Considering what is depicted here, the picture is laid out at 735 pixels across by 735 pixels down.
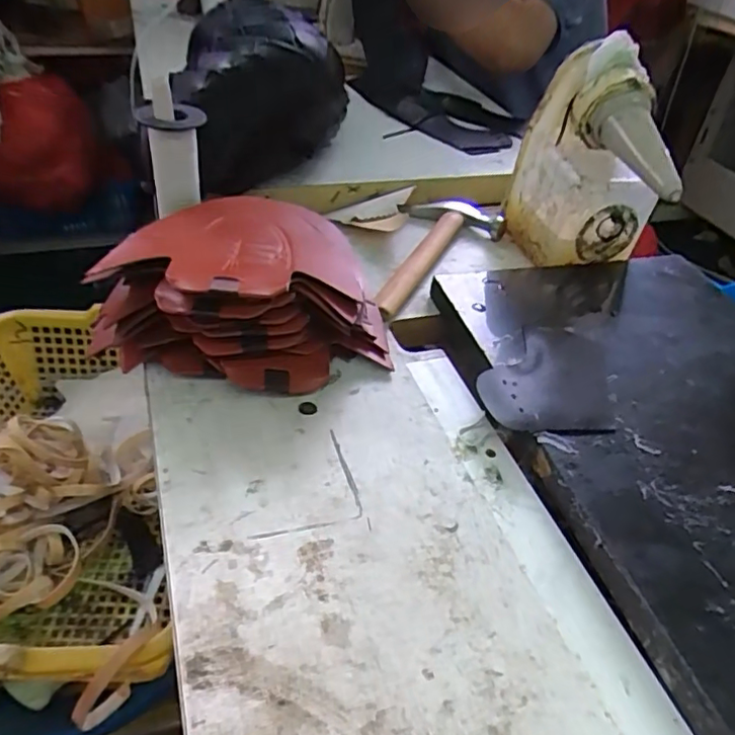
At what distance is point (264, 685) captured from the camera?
32.3 cm

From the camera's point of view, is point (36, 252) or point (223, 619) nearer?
point (223, 619)

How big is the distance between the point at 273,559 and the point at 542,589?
171 mm

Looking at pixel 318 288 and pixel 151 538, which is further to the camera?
pixel 151 538

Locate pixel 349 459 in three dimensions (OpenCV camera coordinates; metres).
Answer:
(-0.013, 0.068, 0.447)

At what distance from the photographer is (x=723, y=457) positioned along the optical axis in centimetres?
45.6

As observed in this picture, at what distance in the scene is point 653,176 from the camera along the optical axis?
561 mm

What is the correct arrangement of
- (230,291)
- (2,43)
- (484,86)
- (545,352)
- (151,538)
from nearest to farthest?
1. (230,291)
2. (545,352)
3. (151,538)
4. (484,86)
5. (2,43)

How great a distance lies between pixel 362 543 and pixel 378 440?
0.294 ft

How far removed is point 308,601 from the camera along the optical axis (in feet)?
1.184

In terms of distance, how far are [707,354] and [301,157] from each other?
0.489 metres

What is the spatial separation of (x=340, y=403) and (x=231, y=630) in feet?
0.650

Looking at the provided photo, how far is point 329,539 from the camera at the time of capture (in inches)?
15.50

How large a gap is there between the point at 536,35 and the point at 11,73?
4.389ft

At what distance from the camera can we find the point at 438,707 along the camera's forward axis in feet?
1.067

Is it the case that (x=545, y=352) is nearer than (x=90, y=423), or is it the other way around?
(x=545, y=352)

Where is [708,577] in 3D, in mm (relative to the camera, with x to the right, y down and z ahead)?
(211, 130, 375)

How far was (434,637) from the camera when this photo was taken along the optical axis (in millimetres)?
353

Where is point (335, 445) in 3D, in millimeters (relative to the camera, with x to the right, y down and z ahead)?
(-24, 59, 455)

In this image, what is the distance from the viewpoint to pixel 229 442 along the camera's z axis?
1.469 ft

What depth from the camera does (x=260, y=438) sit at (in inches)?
17.81

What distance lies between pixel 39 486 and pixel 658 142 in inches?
29.10

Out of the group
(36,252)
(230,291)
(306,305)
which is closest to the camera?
(230,291)
